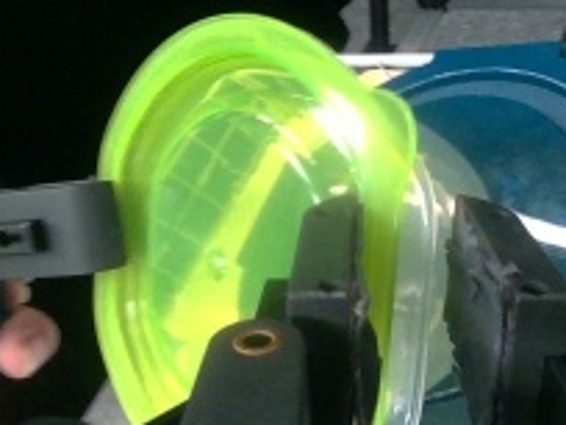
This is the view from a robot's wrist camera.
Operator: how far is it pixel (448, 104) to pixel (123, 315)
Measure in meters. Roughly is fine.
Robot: Somewhere around 0.13 m.
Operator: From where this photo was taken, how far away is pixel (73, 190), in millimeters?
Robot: 159 mm or so.
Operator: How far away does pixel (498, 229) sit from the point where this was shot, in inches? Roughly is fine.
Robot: I'd say 4 in.
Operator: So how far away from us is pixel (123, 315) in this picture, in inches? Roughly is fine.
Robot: Roughly 7 in from the viewpoint.
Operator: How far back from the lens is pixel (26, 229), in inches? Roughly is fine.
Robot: It's roughly 6 in from the lens.
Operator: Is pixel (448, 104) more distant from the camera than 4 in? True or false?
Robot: True.
